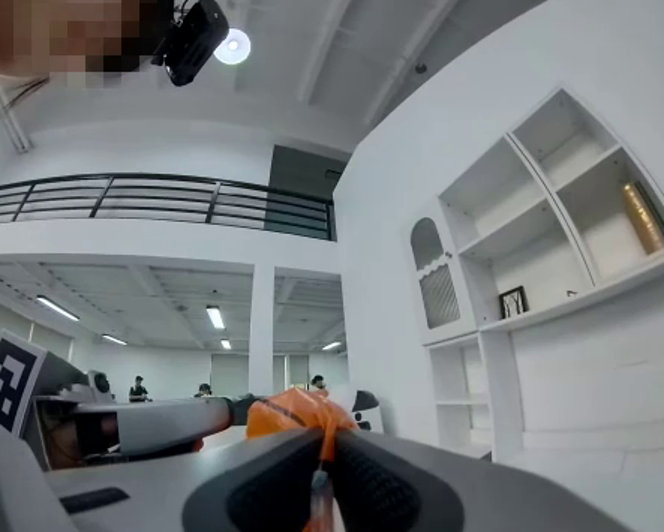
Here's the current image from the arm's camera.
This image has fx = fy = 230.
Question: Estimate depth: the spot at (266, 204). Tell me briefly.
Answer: About 10 feet from the camera.

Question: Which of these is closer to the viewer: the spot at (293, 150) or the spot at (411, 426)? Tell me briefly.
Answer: The spot at (411, 426).

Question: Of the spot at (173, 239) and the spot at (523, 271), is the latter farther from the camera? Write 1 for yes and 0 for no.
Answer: 0

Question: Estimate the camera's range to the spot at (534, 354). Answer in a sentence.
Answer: It's roughly 2 feet from the lens.

